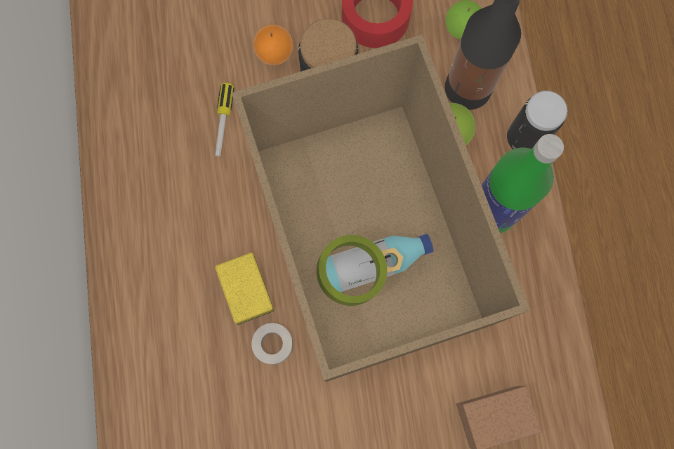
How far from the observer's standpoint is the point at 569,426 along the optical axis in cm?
104.3

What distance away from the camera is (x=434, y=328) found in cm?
107.0

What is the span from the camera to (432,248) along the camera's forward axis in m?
1.058

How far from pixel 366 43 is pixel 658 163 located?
3.840 feet

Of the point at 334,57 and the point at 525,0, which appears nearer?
the point at 334,57

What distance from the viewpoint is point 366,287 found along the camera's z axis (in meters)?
1.083

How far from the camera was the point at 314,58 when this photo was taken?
1.010m

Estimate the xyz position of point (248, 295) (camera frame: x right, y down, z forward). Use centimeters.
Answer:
(-12.9, 10.3, 105.3)

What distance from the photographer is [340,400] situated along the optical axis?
3.442ft

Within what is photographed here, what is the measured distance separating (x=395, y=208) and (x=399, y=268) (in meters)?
0.126

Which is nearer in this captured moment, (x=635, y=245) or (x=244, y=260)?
(x=244, y=260)

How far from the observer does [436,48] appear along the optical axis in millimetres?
1174

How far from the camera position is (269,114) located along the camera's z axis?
1.004 meters

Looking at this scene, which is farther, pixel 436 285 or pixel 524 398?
pixel 436 285

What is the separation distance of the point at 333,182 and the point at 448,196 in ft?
0.615

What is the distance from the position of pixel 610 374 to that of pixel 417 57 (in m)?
1.229

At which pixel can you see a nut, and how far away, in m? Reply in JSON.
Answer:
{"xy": [397, 257], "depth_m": 1.022}

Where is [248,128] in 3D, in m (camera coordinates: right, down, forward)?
(-0.112, -0.122, 0.910)
